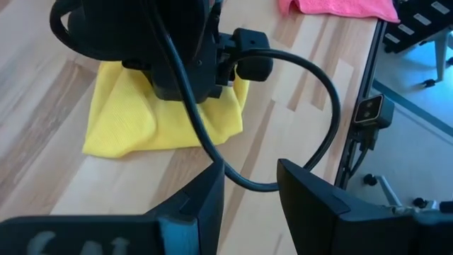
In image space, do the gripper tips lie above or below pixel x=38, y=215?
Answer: In the photo, the gripper tips are above pixel x=38, y=215.
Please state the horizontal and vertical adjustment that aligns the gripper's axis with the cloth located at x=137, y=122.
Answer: Shift 4 inches to the left and 1 inch down.
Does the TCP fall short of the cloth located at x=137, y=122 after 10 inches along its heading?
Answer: no
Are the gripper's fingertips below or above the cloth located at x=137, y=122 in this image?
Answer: The gripper's fingertips appear below the cloth located at x=137, y=122 in the image.
